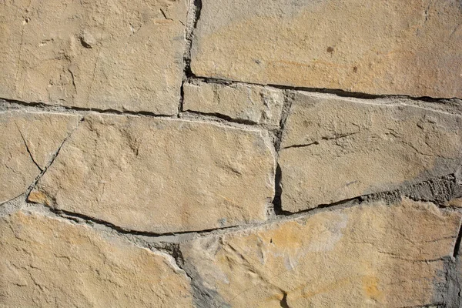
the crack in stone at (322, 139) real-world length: 0.4 feet.
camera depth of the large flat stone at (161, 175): 4.4 feet.
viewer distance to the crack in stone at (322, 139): 4.3 feet.
